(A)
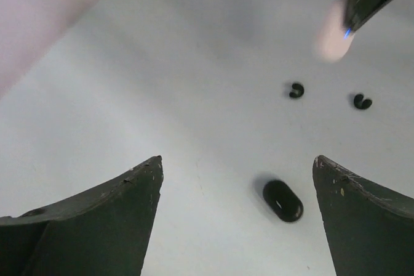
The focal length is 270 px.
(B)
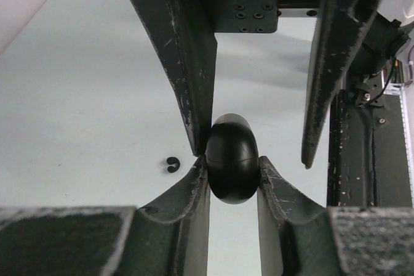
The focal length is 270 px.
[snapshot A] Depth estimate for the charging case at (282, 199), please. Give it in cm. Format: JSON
{"answer_cm": 37.1}

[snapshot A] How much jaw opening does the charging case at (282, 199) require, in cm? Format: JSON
{"answer_cm": 3.9}

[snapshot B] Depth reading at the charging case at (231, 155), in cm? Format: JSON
{"answer_cm": 11.5}

